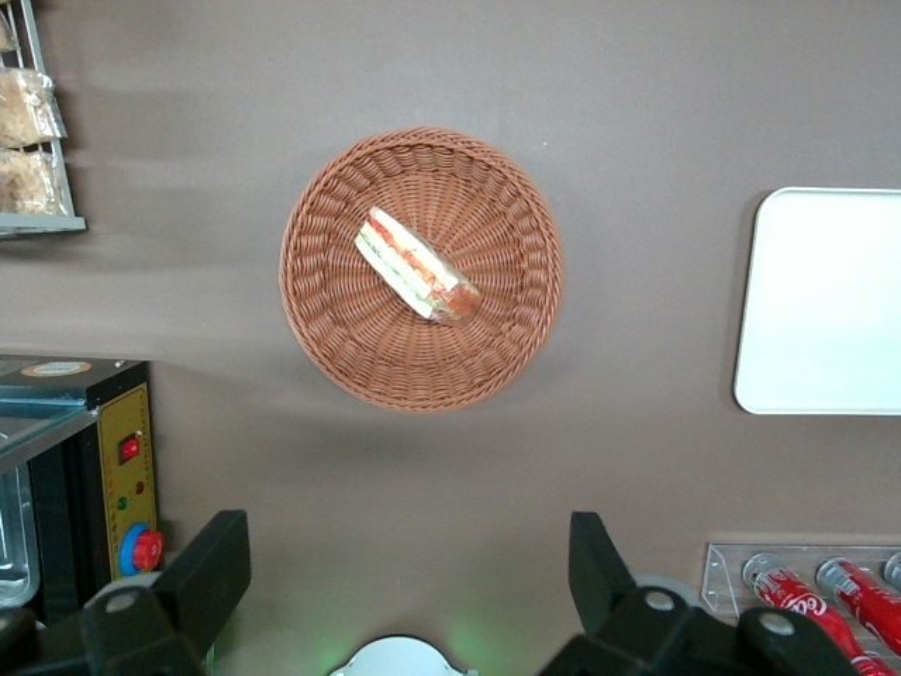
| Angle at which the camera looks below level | 79 degrees |
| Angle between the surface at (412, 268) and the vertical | 45 degrees |
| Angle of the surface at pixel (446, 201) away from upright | 89 degrees |
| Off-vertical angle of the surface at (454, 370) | 52 degrees |
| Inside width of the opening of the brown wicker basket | 27.5 centimetres |
